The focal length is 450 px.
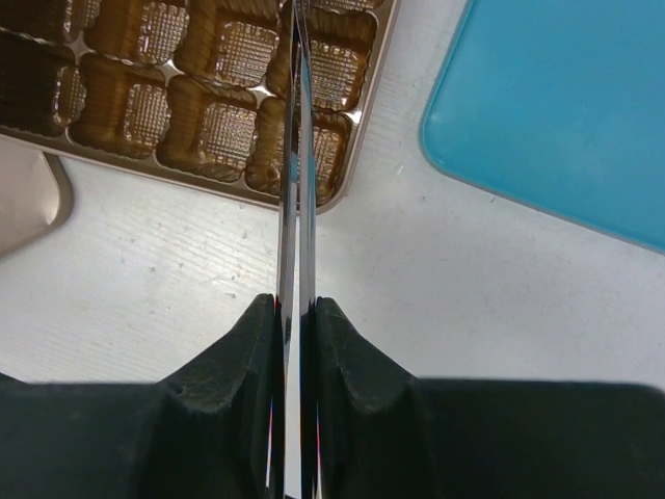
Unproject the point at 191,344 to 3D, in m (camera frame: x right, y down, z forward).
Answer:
(-0.086, 0.058, 0.271)

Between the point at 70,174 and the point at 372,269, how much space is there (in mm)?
185

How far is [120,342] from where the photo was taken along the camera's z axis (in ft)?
0.89

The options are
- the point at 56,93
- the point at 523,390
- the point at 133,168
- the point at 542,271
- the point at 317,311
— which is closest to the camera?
the point at 523,390

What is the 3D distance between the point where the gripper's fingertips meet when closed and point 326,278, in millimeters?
114

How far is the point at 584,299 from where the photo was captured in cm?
26.3

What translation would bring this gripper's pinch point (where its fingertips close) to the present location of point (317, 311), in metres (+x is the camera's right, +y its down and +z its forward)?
(0.008, -0.001, -0.023)

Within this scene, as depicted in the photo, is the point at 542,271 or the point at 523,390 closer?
the point at 523,390

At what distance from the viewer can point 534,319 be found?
265 millimetres

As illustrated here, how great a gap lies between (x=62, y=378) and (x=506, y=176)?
0.29m

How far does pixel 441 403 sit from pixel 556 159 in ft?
0.82

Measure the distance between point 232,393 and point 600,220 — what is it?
24.9 centimetres

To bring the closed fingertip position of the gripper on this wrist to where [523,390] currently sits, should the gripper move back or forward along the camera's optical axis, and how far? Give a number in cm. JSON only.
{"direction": "back", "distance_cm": 11.4}

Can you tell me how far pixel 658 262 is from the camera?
10.16 inches

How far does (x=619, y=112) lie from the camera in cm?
24.3

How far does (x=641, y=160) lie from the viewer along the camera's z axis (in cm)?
24.8

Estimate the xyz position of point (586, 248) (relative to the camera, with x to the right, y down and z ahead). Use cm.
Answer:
(14.0, 0.0, 25.7)

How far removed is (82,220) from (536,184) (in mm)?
259

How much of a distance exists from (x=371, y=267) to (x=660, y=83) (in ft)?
0.58

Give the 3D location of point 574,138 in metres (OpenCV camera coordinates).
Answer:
(0.128, -0.059, 0.246)

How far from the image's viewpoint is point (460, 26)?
235 millimetres

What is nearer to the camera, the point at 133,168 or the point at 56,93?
the point at 133,168

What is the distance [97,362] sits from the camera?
27.4 cm

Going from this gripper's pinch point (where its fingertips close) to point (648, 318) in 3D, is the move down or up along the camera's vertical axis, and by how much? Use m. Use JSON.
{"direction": "down", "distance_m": 0.021}

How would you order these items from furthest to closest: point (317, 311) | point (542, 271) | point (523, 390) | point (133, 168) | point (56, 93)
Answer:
point (542, 271) > point (56, 93) > point (133, 168) > point (317, 311) > point (523, 390)

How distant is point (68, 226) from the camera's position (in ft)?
0.85
